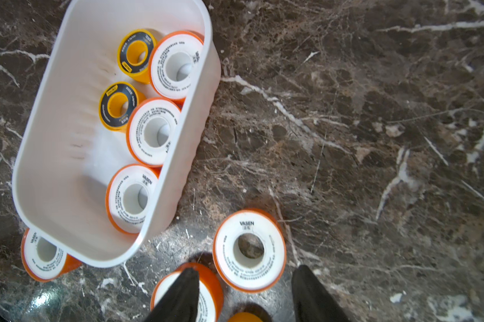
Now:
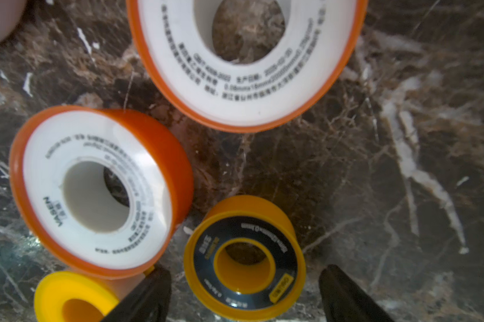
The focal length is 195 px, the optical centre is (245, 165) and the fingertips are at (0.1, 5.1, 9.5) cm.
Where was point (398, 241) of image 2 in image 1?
out of view
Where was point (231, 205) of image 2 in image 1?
[239, 319]
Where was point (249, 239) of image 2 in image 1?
out of view
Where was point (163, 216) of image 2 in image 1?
[211, 321]
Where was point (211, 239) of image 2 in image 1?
out of view
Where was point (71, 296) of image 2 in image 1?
out of view
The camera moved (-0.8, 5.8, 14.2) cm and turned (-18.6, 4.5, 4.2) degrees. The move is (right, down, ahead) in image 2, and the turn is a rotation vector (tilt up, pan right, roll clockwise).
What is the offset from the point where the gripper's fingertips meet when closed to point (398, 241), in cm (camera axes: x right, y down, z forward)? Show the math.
Same point in image 1: out of view, so can't triangulate
Depth by eye ~ 9.8 cm
Right of the camera ~ 7.7 cm
Down from the camera ~ 3.6 cm
Offset = (right, down, depth) - fingertips = (7.7, 3.6, 9.8) - (0.1, 5.1, 9.5) = (7.6, -1.5, 0.3) cm
Between the fingers? no
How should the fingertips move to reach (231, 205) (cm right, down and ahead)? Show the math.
Same point in image 1: (239, 319)
Lens distortion: small, but non-square pixels can throw off triangulation
Depth by eye ~ 9.0 cm
Right of the camera = (x - centre x) * depth / focal length = (231 - 245) * 9.0 / 195 = -0.6 cm
Down from the camera = (y - centre y) * depth / focal length = (205 - 165) * 9.0 / 195 = 1.8 cm
Offset = (right, down, depth) - fingertips = (-0.6, 1.8, 9.0) - (0.1, 5.1, 9.5) = (-0.7, -3.3, -0.5) cm
Between the fingers? no
